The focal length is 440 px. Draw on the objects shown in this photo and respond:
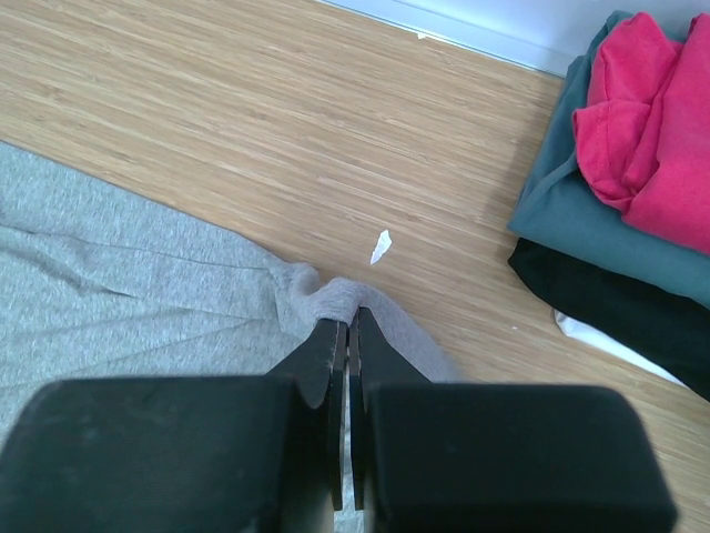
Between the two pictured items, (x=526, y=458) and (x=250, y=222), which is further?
(x=250, y=222)

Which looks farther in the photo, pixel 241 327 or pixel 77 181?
pixel 77 181

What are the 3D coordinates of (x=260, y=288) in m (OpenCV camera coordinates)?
(-0.072, 0.017, 0.326)

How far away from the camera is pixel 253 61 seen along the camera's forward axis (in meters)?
0.372

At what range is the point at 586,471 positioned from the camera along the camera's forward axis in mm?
30

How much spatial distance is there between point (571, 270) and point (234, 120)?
285 mm

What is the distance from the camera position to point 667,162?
0.223 m

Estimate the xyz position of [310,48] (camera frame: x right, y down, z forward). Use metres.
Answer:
(-0.040, -0.188, 0.373)

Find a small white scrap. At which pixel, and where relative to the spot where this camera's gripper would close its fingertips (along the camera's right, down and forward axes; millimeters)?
(379, 248), offset (21, -32, 188)

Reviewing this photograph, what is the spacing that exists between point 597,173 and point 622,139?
0.027 metres

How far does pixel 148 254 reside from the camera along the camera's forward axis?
0.333 meters

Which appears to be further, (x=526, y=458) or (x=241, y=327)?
(x=241, y=327)

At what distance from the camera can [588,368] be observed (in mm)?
317

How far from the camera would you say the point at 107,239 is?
0.340 metres

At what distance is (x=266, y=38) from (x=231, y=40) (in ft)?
0.102

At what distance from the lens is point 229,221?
344 millimetres

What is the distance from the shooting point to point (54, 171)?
35.3cm

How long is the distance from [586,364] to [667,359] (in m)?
0.051
